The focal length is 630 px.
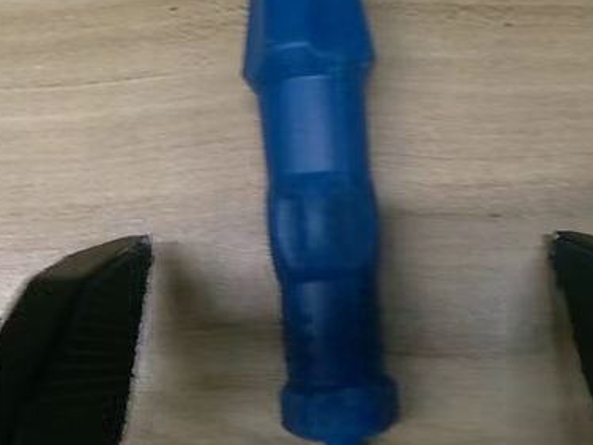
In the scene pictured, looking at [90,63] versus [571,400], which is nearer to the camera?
[571,400]

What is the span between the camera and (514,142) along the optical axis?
110mm

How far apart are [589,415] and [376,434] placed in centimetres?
3.6

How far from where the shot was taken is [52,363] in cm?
6.6

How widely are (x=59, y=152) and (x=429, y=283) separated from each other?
74 millimetres

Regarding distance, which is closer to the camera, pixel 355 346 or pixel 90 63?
pixel 355 346

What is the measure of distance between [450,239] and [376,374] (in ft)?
0.092

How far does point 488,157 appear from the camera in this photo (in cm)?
11.0

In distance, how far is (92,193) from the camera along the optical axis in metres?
0.118

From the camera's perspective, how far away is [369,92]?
11.5 cm

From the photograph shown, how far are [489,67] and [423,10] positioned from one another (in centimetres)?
1.7

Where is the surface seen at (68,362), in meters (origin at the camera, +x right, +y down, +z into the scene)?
(-0.025, 0.015, 0.069)

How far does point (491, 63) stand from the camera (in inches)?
4.43

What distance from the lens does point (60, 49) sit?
12.5 centimetres

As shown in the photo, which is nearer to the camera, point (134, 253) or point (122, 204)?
point (134, 253)

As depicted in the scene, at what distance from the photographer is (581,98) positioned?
0.109 metres

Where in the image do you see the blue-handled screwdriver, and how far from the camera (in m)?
[317,275], 0.097 m

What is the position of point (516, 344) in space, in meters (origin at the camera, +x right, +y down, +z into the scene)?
(0.037, 0.021, 0.105)
